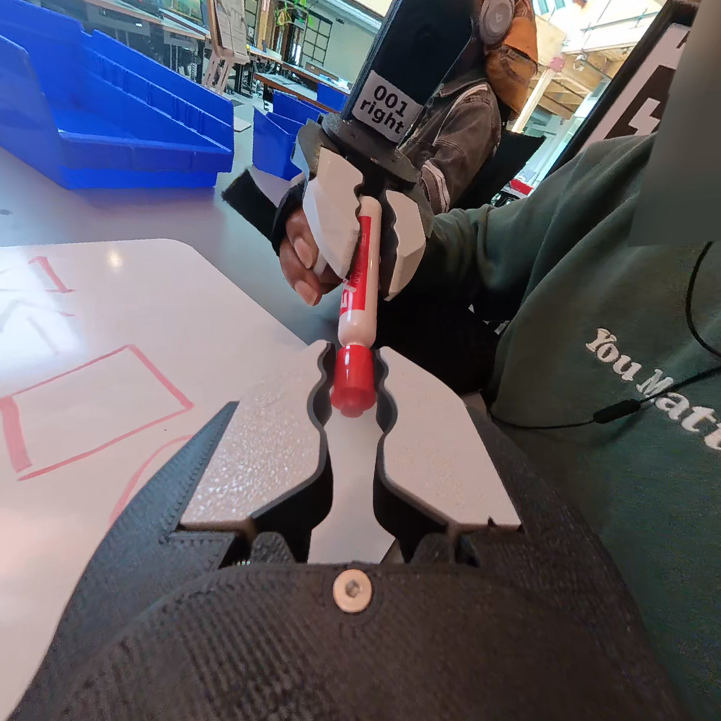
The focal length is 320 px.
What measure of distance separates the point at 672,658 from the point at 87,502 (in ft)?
0.867

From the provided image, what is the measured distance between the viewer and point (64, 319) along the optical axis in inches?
7.88

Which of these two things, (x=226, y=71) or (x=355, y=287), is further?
(x=226, y=71)

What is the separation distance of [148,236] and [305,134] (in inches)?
8.12

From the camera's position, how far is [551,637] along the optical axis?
0.146 ft

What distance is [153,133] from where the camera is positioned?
1.545ft

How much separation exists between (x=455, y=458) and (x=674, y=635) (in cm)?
16.6

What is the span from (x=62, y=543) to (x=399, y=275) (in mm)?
180

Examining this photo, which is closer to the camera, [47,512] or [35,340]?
[47,512]

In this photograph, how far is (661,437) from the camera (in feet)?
0.566

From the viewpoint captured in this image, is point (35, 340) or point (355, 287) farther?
point (35, 340)

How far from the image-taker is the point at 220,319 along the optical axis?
0.254 meters

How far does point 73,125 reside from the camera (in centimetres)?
43.8

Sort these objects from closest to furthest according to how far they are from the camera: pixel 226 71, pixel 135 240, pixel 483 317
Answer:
pixel 135 240
pixel 483 317
pixel 226 71

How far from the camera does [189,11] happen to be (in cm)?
456.7

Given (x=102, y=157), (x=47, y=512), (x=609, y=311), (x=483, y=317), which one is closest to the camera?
(x=47, y=512)

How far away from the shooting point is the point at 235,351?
0.234m

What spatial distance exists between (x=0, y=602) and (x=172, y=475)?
10.4cm

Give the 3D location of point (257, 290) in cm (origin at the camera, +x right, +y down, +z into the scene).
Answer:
(-9.7, -6.5, 30.4)

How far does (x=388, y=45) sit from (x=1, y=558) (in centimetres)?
30.0

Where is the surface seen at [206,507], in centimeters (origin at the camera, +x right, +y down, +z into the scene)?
(-3.1, 3.0, 6.4)

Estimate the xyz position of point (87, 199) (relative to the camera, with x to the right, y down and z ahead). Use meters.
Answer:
(-0.268, -0.158, 0.318)

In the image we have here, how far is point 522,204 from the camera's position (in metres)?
0.359
